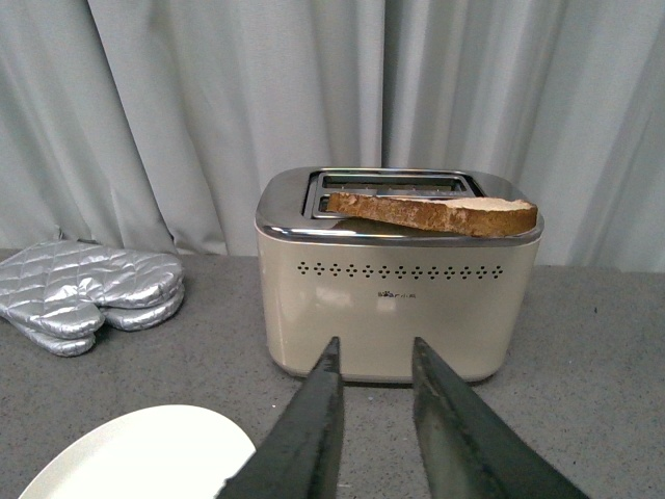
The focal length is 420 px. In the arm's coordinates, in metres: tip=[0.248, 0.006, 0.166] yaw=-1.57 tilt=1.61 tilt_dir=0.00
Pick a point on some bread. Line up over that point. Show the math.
Bread: at (479, 217)
Where the gripper would land: below the picture
Gap right in the picture ≈ 0.079 m
Gap up in the picture ≈ 0.152 m
Picture right, in the arm's axes = (cos(yaw), sin(yaw)) = (cos(-1.57), sin(-1.57)) = (0.001, -1.000)
Picture up, in the arm's axes = (-sin(yaw), cos(yaw)) = (1.000, 0.001)
Move = gap right * picture right + gap up * picture up = 0.079 * (0.001, -1.000) + 0.152 * (1.000, 0.001) = (0.152, -0.079) m
Target = tip + move = (0.248, 0.006) + (0.152, -0.079) = (0.400, -0.073) m
Distance to move = sqrt(0.152^2 + (-0.079)^2) = 0.171 m
Lined up to begin with (within 0.02 m)? 0.171 >= 0.02, so no
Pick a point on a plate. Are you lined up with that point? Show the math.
Plate: at (164, 451)
Where the gripper would land: below the picture
Gap right in the picture ≈ -0.160 m
Gap up in the picture ≈ 0.158 m
Picture right, in the arm's axes = (cos(yaw), sin(yaw)) = (cos(-1.57), sin(-1.57)) = (0.001, -1.000)
Picture up, in the arm's axes = (-sin(yaw), cos(yaw)) = (1.000, 0.001)
Move = gap right * picture right + gap up * picture up = -0.160 * (0.001, -1.000) + 0.158 * (1.000, 0.001) = (0.158, 0.160) m
Target = tip + move = (0.248, 0.006) + (0.158, 0.160) = (0.406, 0.166) m
Distance to move = sqrt(0.158^2 + 0.160^2) = 0.225 m
Lined up (within 0.02 m)? 0.225 >= 0.02, so no
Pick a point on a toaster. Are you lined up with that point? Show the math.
Toaster: at (375, 285)
Where the gripper would land: below the picture
Gap right in the picture ≈ 0.025 m
Gap up in the picture ≈ 0.216 m
Picture right, in the arm's axes = (cos(yaw), sin(yaw)) = (cos(-1.57), sin(-1.57)) = (0.001, -1.000)
Picture up, in the arm's axes = (-sin(yaw), cos(yaw)) = (1.000, 0.001)
Move = gap right * picture right + gap up * picture up = 0.025 * (0.001, -1.000) + 0.216 * (1.000, 0.001) = (0.216, -0.025) m
Target = tip + move = (0.248, 0.006) + (0.216, -0.025) = (0.464, -0.019) m
Distance to move = sqrt(0.216^2 + (-0.025)^2) = 0.217 m
Lined up (within 0.02 m)? 0.217 >= 0.02, so no
